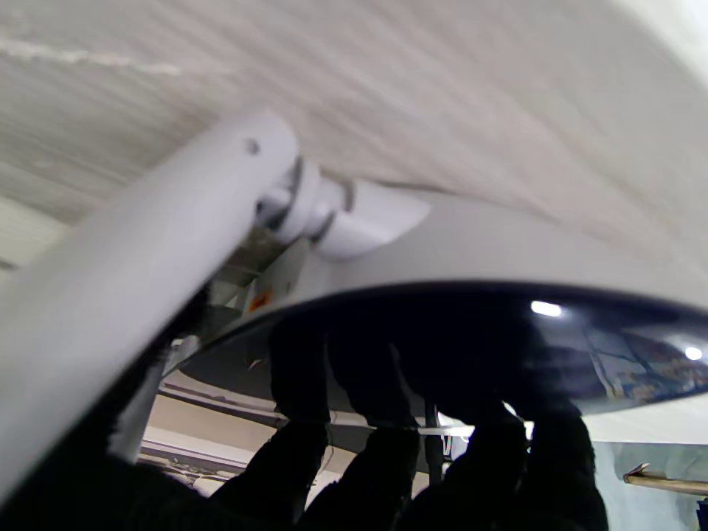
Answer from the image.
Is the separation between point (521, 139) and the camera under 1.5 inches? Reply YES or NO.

NO

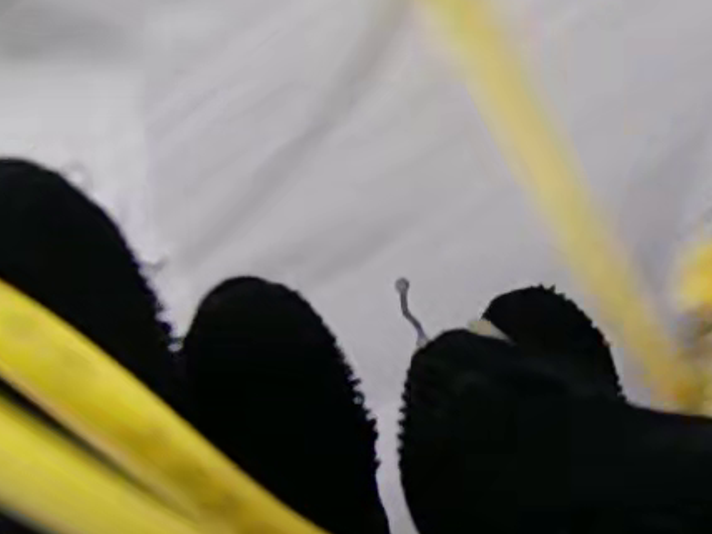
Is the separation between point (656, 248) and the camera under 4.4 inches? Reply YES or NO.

NO

